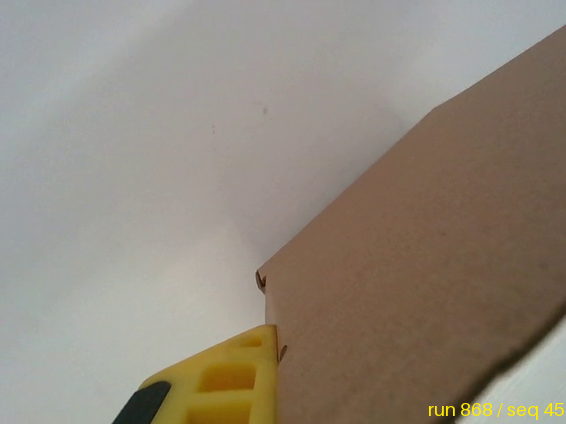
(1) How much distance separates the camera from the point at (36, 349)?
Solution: Along the camera's viewing axis, the point at (36, 349) is 23.1 cm out.
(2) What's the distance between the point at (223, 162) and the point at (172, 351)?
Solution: The straight-line distance between the point at (223, 162) and the point at (172, 351) is 13.2 cm.
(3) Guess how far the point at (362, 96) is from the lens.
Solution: In this image, the depth of the point at (362, 96) is roughly 24.5 cm.
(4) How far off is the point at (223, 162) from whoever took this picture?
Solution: In this image, the depth of the point at (223, 162) is roughly 24.1 cm.
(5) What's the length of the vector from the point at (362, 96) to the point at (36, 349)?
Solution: In the real scene, the point at (362, 96) and the point at (36, 349) are separated by 28.2 cm, point to point.
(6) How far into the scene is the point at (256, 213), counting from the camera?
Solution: The point at (256, 213) sits 23.7 cm from the camera.
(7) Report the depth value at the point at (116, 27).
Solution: The camera sees the point at (116, 27) at a depth of 25.4 cm.
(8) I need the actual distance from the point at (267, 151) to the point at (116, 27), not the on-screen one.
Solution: The distance separating the point at (267, 151) and the point at (116, 27) is roughly 14.7 cm.
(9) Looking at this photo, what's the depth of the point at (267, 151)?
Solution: The camera's distance to the point at (267, 151) comes out to 24.2 cm.
